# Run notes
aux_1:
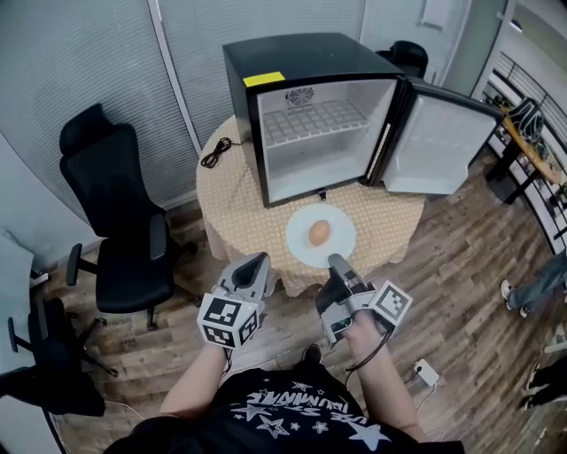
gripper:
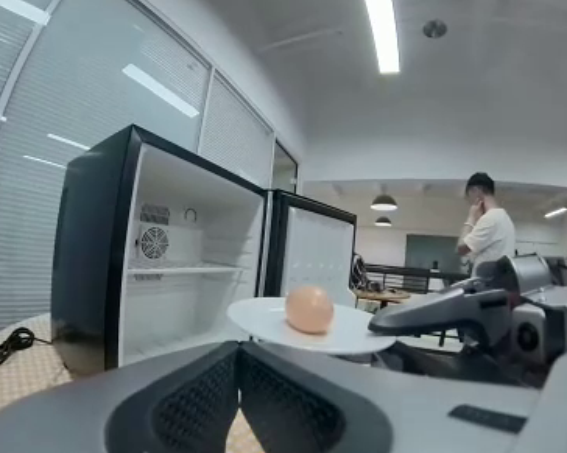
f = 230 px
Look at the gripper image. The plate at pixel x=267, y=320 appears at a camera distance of 207mm.
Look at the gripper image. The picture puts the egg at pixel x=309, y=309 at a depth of 201mm.
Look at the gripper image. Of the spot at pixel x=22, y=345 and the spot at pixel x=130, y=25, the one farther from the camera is the spot at pixel x=130, y=25.
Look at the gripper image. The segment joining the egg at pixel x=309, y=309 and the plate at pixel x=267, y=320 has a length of 39mm.
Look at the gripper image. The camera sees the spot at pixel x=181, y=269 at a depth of 429mm.
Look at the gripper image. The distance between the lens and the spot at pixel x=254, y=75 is 2090mm.
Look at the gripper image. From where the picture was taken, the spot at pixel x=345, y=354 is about 150mm away.
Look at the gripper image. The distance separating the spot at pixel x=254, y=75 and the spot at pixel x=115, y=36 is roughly 1481mm.
